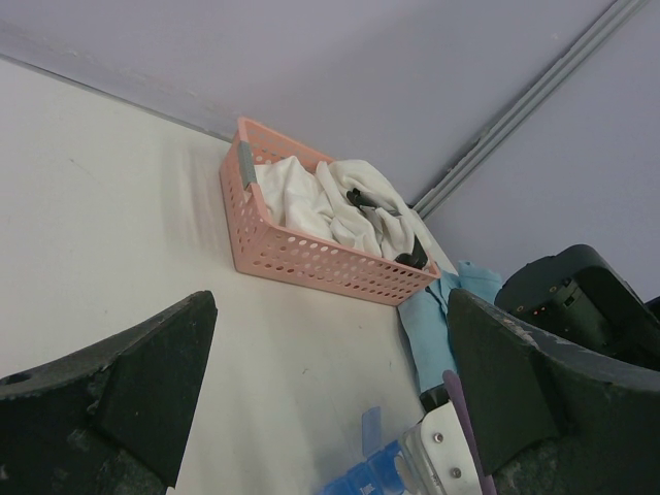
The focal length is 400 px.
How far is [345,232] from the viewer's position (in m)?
0.495

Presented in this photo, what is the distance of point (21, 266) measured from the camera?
0.985ft

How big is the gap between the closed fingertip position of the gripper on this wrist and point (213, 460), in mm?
215

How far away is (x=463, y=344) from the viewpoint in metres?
0.130

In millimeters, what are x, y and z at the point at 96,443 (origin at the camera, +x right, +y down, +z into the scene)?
(-45, 37, 75)

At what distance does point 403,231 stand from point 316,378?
0.227 m

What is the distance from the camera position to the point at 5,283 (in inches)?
11.24

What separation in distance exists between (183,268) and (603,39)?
0.856 meters

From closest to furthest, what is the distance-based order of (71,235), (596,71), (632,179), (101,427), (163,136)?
(101,427) < (71,235) < (163,136) < (632,179) < (596,71)

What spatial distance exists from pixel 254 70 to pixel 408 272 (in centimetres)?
37.2

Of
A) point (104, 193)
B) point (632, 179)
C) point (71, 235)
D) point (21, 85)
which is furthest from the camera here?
point (632, 179)

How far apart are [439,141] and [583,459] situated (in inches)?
33.78

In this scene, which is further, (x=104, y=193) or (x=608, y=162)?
(x=608, y=162)

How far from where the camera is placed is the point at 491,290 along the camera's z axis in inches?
26.12

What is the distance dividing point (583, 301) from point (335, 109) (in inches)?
22.08

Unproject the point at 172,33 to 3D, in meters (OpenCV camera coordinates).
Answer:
(-0.212, -0.276, 0.515)

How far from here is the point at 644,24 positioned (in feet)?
2.335

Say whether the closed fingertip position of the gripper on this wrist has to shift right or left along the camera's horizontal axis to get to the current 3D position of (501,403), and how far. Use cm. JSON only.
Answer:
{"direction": "right", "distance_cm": 4.4}

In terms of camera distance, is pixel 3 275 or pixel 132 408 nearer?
pixel 132 408

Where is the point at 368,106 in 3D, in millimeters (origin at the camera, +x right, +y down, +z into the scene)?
(58, -252, 722)

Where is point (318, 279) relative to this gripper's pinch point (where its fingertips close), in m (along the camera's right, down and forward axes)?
(-0.020, 0.021, 0.342)

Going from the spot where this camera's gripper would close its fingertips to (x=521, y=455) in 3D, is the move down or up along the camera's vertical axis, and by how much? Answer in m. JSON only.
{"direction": "down", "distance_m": 0.028}

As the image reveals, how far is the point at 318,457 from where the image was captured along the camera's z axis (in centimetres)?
34.5

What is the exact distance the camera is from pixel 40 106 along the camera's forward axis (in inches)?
16.80

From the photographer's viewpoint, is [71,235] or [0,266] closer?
[0,266]

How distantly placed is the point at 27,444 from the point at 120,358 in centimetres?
2.8

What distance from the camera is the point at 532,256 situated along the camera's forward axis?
2.609 ft
